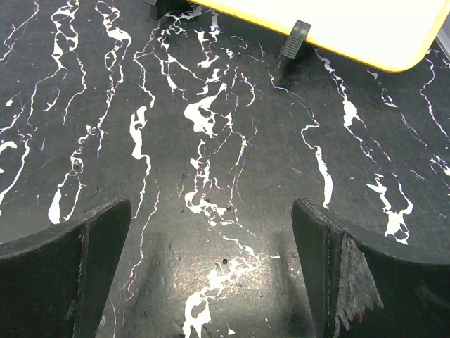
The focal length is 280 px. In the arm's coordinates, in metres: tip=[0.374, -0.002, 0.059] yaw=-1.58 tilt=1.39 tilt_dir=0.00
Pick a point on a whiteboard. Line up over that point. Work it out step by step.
Whiteboard: pixel (316, 17)
Spot straight below the gripper: (215, 229)
Gap right in the picture ≈ 0.087 m
Gap up in the picture ≈ 0.169 m
Picture right, in the arm's axes = (cos(yaw), sin(yaw)) = (cos(-1.58), sin(-1.58)) = (-0.009, -1.000)
Picture up, in the arm's axes = (-sin(yaw), cos(yaw)) = (1.000, -0.009)
Move = gap right · picture right + gap up · picture up = 0.087 · (-0.009, -1.000) + 0.169 · (1.000, -0.009) = (0.168, -0.089) m
New position = tip + move = (0.374, -0.002) + (0.168, -0.089) = (0.542, -0.091) m
Distance to move = √(0.168² + (-0.089)²) = 0.190 m
Already lined up (within 0.02 m)? 0.190 ≥ 0.02, so no
